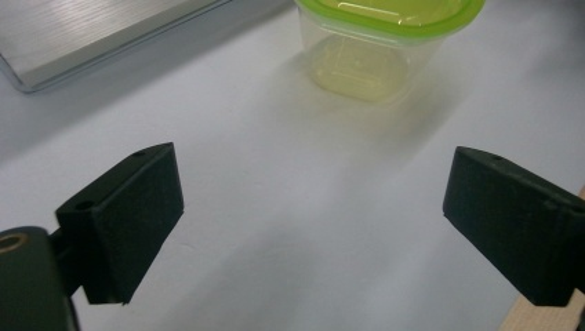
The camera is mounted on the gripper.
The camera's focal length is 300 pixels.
(1) How far apart, point to point, are the spot at (235,65) and the tub near (382,42)? A rough figure will do. Spell it out.
Solution: Eleven centimetres
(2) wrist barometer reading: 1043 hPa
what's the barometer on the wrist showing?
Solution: the wrist barometer is showing 1043 hPa.
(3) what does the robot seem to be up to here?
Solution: it looks like the open gripper is hovering over a table, maybe getting ready to pick something up.
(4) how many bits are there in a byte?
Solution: eight bits
(5) Give me the depth of the tub near (382,42). A rough figure will do. Spell it out.
Solution: Fourteen centimetres
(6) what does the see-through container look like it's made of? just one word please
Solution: plastic
(7) What distance separates the spot at (461,33) from the camera? A rough figure will do. Spell it out.
Solution: Twenty-four centimetres
(8) Does the spot at (225,258) lie farther from the camera than the spot at (351,162)?
Solution: No
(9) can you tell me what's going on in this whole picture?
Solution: two dark gripper fingers are spread open above a pale, smooth surface. a clear container with a bright green rim sits near the top, and part of a flat whitish object shows in the top left corner. there's also a bit of something wood-coloured at the lower right.
